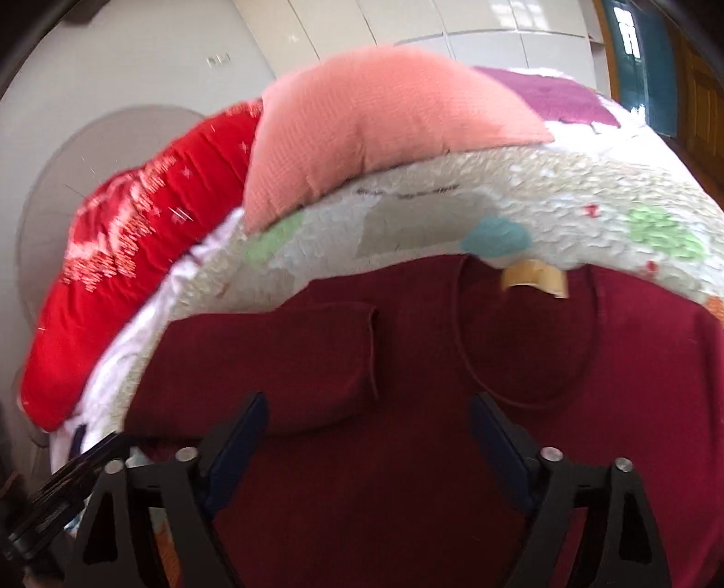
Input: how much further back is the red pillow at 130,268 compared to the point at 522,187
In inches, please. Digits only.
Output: 5.0
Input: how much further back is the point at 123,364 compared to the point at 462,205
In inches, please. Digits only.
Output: 2.6
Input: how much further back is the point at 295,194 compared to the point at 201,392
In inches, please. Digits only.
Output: 6.2
